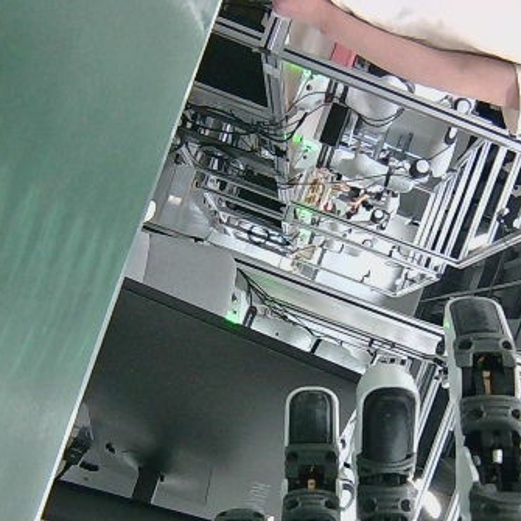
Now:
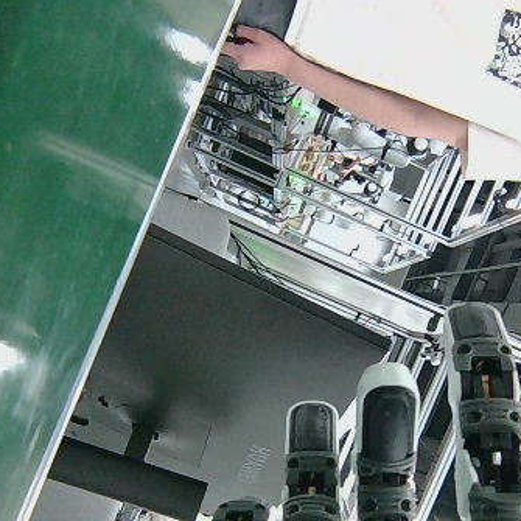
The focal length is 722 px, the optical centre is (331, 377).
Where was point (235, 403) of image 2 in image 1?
[233, 443]
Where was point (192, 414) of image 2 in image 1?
[193, 456]
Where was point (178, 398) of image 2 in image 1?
[179, 442]
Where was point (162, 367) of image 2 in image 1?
[162, 413]
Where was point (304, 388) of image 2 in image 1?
hidden
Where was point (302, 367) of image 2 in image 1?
hidden
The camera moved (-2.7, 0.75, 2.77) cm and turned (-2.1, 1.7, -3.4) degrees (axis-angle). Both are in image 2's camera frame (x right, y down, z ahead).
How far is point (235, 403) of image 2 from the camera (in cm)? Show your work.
Match in image 1: (233, 443)
Lens distortion: small
With the camera's turn undone = (233, 443) rotated by (2.1, -1.7, 3.4) degrees = (208, 410)
Parallax in x = 208 - 235 = -27 px
Pixels from centre = 208 - 331 = -123 px
Depth = (focal length * move right - pixels from centre * move ahead) / parallax = (722 * (-2.7) - (-123) * 2.77) / (-27) = (-1949.4 - (-340.71)) / (-27) = -1608.69 / (-27) = 59.6 cm
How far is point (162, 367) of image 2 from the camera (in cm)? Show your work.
Match in image 1: (162, 413)
Lens distortion: small
With the camera's turn undone = (162, 413) rotated by (2.1, -1.7, 3.4) degrees = (138, 376)
Parallax in x = 138 - 162 = -24 px
Pixels from centre = 138 - 331 = -193 px
Depth = (focal length * move right - pixels from centre * move ahead) / parallax = (722 * (-2.7) - (-193) * 2.77) / (-24) = (-1949.4 - (-534.61)) / (-24) = -1414.79 / (-24) = 58.9 cm
